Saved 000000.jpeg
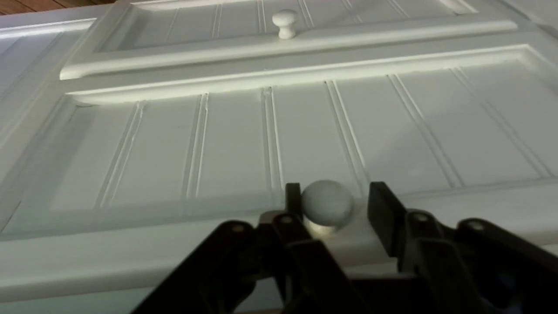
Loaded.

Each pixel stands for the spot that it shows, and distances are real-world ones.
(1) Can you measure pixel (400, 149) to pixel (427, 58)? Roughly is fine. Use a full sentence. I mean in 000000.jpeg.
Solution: A straight line from pixel (400, 149) to pixel (427, 58) would be 0.11 m long.
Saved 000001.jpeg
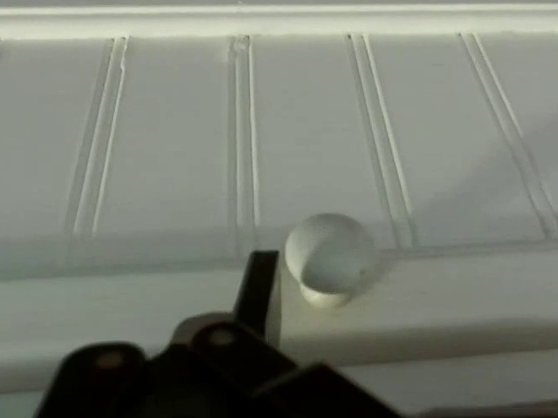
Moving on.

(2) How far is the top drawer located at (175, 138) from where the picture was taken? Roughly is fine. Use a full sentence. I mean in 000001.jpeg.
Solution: The scene depth at the top drawer located at (175, 138) is 0.25 m.
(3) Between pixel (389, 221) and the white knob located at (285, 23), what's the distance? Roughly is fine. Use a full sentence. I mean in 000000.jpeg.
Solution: The 3D distance between pixel (389, 221) and the white knob located at (285, 23) comes to 0.24 m.
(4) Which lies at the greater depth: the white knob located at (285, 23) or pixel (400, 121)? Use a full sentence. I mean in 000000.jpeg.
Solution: For the white knob located at (285, 23) versus pixel (400, 121), the deeper object is the white knob located at (285, 23).
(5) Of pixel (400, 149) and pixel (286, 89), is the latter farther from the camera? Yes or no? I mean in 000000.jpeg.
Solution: yes
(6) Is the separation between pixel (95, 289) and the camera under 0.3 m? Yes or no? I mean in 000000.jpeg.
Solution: yes
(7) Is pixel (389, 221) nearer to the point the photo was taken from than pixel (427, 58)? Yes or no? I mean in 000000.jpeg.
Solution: yes
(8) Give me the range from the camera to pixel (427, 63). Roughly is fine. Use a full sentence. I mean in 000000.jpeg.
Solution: The camera sees pixel (427, 63) at a depth of 0.28 m.
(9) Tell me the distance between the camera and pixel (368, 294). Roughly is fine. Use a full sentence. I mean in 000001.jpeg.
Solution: From where the picture was taken, pixel (368, 294) is about 0.19 m away.
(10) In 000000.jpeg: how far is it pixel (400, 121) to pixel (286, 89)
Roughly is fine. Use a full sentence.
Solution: Pixel (400, 121) and pixel (286, 89) are 0.10 m apart.
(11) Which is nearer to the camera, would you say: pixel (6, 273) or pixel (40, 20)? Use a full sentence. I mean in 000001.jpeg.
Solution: Of pixel (6, 273) and pixel (40, 20), the one in front from the camera's view is pixel (6, 273).
